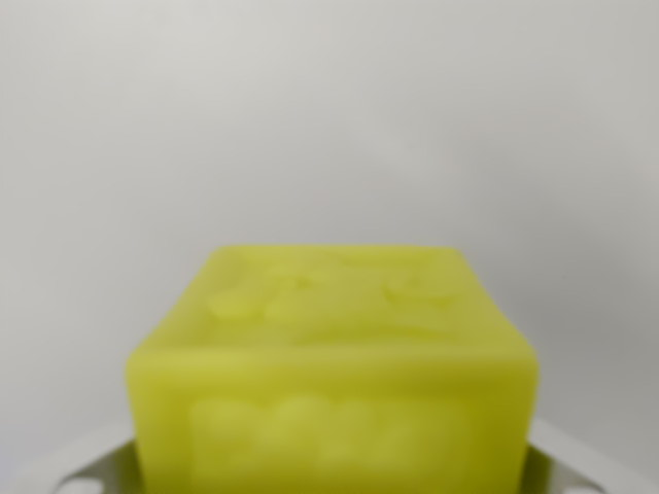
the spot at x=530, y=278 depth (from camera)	37.7cm.
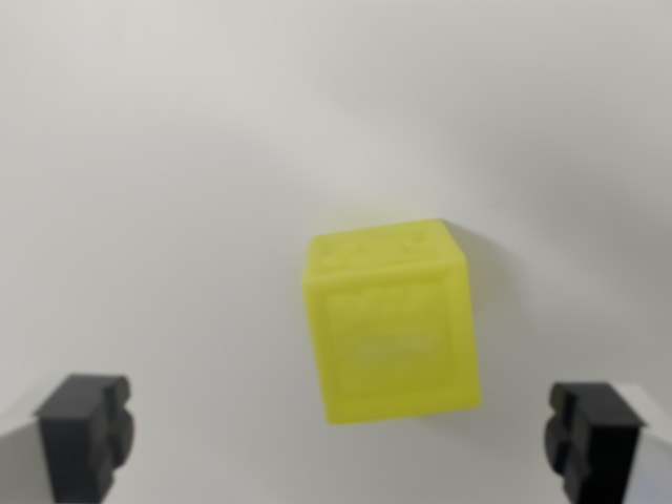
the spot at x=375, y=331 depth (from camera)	17.9cm.
